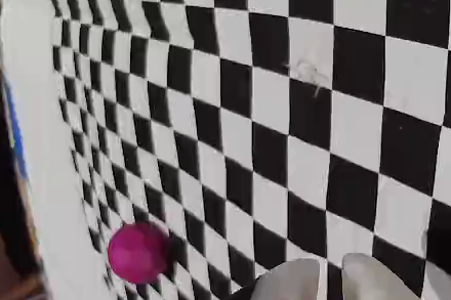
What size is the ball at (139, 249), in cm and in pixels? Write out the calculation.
Actual span ~ 3.4 cm
Opposite edges: (139, 221), (139, 284)
Span in the image = 284 - 221 = 63 px
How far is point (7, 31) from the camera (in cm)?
47.4
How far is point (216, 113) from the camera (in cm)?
21.8
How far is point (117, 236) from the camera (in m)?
0.28
